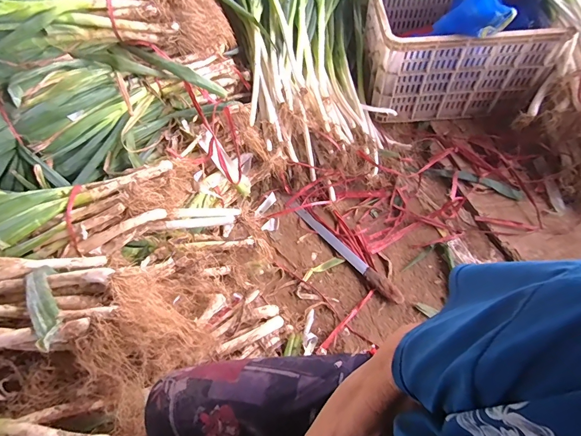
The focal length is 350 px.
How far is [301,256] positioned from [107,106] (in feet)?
2.05

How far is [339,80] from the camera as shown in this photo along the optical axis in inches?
44.82

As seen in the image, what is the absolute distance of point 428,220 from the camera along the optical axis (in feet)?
3.42

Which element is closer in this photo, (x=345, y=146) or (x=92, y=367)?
(x=92, y=367)

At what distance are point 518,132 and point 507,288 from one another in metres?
1.09

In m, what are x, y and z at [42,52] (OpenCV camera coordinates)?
(-0.555, -0.370, 0.786)

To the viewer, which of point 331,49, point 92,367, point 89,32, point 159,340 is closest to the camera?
point 92,367

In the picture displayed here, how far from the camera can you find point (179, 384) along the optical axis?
0.44 metres

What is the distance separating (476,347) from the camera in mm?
225

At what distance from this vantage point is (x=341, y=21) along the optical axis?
48.00 inches

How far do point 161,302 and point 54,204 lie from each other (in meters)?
0.32

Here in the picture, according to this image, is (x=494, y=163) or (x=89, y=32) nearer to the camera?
(x=89, y=32)

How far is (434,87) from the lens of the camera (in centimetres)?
109.2

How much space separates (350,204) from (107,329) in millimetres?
748

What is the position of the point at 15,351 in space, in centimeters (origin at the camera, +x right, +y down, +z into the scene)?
(-42.7, 20.7, 54.5)

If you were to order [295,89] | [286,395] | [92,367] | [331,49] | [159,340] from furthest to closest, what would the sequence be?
[331,49]
[295,89]
[159,340]
[92,367]
[286,395]

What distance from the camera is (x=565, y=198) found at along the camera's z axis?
102.9 centimetres

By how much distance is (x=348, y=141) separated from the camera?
1071mm

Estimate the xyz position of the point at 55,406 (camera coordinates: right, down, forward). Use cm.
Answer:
(-36.2, 29.0, 54.2)

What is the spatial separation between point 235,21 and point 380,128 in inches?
22.53

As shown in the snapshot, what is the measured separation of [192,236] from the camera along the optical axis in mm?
858

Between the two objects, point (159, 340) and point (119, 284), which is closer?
point (119, 284)

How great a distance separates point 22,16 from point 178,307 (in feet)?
2.22
